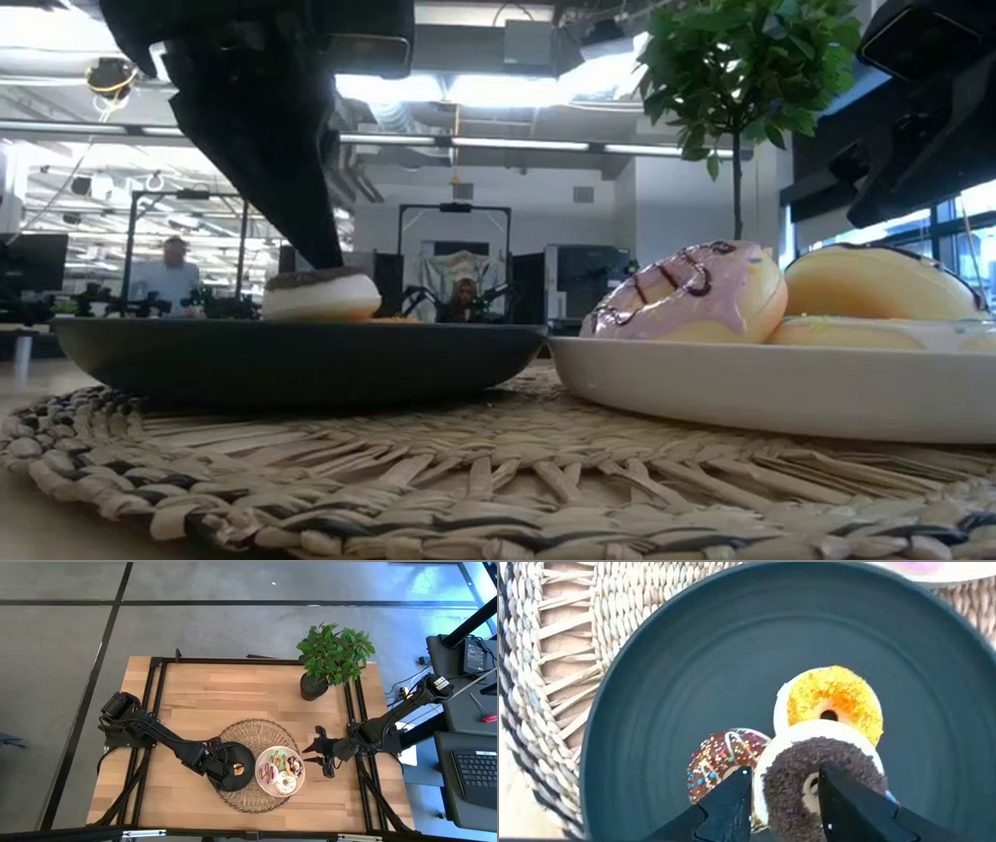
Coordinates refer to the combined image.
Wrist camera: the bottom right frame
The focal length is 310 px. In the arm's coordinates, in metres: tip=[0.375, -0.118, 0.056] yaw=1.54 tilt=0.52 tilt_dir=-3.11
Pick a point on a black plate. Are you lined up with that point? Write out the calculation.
Black plate: at (658, 695)
Spot straight below the gripper: (777, 780)
Error right in the picture ≈ -0.056 m
Error up in the picture ≈ 0.041 m
Picture right, in the arm's axes = (cos(yaw), sin(yaw)) = (cos(1.54), sin(1.54)) = (0.031, 1.000)
Picture up, in the arm's axes = (-sin(yaw), cos(yaw)) = (-1.000, 0.031)
Move = error right × picture right + error up × picture up = -0.056 × (0.031, 1.000) + 0.041 × (-1.000, 0.031) = (-0.043, -0.055) m
Goal = tip + move = (0.375, -0.118) + (-0.043, -0.055) = (0.332, -0.173) m
Length of the move = √((-0.043)² + (-0.055)²) = 0.070 m
Lined up (within 0.02 m)? 0.070 ≥ 0.02, so no
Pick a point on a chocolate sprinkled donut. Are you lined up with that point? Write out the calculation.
Chocolate sprinkled donut: at (716, 757)
Spot straight below the gripper: (777, 780)
Error right in the picture ≈ -0.025 m
Error up in the picture ≈ 0.009 m
Picture right, in the arm's axes = (cos(yaw), sin(yaw)) = (cos(1.54), sin(1.54)) = (0.031, 1.000)
Picture up, in the arm's axes = (-sin(yaw), cos(yaw)) = (-1.000, 0.031)
Move = error right × picture right + error up × picture up = -0.025 × (0.031, 1.000) + 0.009 × (-1.000, 0.031) = (-0.010, -0.025) m
Goal = tip + move = (0.375, -0.118) + (-0.010, -0.025) = (0.365, -0.143) m
Length of the move = √((-0.010)² + (-0.025)²) = 0.027 m
Lined up (within 0.02 m)? 0.027 ≥ 0.02, so no
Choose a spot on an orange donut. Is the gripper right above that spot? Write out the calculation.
Orange donut: at (827, 705)
Spot straight below the gripper: (777, 780)
Error right in the picture ≈ 0.024 m
Error up in the picture ≈ 0.033 m
Picture right, in the arm's axes = (cos(yaw), sin(yaw)) = (cos(1.54), sin(1.54)) = (0.031, 1.000)
Picture up, in the arm's axes = (-sin(yaw), cos(yaw)) = (-1.000, 0.031)
Move = error right × picture right + error up × picture up = 0.024 × (0.031, 1.000) + 0.033 × (-1.000, 0.031) = (-0.032, 0.025) m
Goal = tip + move = (0.375, -0.118) + (-0.032, 0.025) = (0.343, -0.093) m
Length of the move = √((-0.032)² + 0.025²) = 0.041 m
Lined up (within 0.02 m)? 0.041 ≥ 0.02, so no
